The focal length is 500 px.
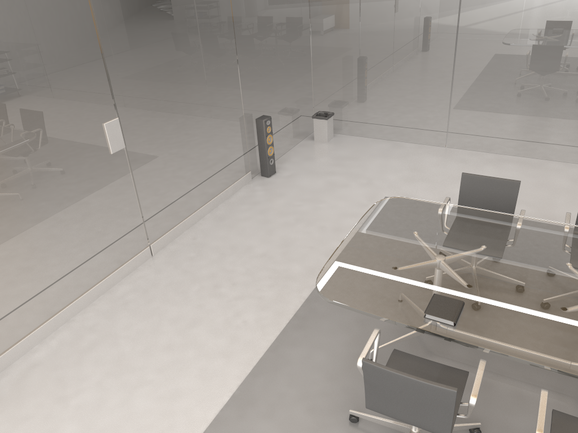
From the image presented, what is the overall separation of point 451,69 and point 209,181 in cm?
313

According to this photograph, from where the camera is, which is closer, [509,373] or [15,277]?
[509,373]

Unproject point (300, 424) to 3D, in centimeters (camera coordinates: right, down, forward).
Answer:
(6, 122, 292)

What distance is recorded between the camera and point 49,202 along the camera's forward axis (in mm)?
3531

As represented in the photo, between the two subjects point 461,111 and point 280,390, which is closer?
point 280,390

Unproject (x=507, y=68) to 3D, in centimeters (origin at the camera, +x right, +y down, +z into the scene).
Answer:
(243, -165, 558)

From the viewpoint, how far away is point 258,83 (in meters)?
5.62

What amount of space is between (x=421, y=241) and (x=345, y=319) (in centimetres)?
87

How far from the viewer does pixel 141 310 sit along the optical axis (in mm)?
3924

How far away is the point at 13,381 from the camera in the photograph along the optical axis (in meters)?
3.36

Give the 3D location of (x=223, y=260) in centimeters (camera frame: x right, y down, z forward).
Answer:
(-59, 39, 446)

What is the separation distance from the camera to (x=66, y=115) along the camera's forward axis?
3.52 m

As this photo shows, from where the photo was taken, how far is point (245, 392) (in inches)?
124

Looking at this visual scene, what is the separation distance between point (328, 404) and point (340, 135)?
4563mm

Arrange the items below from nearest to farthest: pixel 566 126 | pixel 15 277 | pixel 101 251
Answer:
pixel 15 277, pixel 101 251, pixel 566 126

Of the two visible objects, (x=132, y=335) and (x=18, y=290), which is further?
(x=132, y=335)

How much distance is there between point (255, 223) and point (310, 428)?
2433mm

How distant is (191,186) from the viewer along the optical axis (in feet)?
16.1

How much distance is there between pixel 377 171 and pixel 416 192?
66cm

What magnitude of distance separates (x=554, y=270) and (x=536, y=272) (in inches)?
4.2

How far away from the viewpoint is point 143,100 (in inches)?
163

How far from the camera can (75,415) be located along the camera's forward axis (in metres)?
3.08

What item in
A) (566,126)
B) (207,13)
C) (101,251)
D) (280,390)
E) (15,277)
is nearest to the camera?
(280,390)
